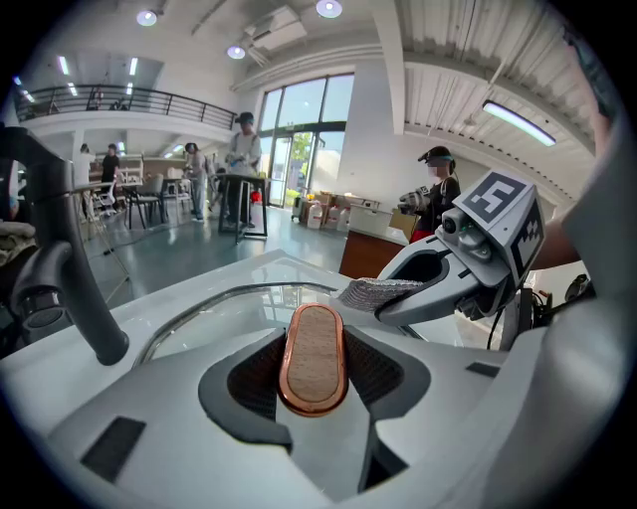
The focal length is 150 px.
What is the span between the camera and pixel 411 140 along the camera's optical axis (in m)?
2.40

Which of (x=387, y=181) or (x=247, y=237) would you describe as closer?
(x=247, y=237)

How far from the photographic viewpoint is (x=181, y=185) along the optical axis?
1.98 meters

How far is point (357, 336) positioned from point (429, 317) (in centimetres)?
8.4

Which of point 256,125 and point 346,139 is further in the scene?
point 256,125

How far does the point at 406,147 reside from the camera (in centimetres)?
248.9

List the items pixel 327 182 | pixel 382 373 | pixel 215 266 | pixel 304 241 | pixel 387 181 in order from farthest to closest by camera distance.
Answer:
pixel 327 182 → pixel 387 181 → pixel 304 241 → pixel 215 266 → pixel 382 373

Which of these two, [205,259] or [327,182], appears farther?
[327,182]

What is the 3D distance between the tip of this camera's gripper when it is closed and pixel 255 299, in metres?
0.13

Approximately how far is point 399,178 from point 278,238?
8.899ft

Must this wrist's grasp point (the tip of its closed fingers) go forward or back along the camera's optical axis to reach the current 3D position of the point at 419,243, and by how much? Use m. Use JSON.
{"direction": "forward", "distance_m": 0.059}

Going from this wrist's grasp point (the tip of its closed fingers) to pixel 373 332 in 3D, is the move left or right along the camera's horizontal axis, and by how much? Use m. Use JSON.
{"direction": "right", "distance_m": 0.031}

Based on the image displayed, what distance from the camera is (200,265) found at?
1090 millimetres

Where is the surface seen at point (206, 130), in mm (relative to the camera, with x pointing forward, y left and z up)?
(3467, 3577, 3893)

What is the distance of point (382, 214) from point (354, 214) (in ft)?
0.54

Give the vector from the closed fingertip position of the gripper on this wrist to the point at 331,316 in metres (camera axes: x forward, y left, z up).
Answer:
(0.002, -0.005, 0.000)

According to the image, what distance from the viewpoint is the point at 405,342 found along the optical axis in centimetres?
6.7

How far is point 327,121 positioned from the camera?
10.435 feet

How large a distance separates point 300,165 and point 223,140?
3197 millimetres

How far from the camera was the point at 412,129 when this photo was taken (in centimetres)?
231.0

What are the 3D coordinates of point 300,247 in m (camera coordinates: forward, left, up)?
(1.918, 0.202, 0.027)

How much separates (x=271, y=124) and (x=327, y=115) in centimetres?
196.5

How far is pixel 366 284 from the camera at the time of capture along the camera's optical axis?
0.13 meters

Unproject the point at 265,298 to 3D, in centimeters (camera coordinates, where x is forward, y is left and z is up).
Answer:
(20.6, 7.4, -7.3)

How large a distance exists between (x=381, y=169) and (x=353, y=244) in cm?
281.2

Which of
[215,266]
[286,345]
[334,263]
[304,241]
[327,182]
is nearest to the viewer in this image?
[286,345]

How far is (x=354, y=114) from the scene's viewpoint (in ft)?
8.94
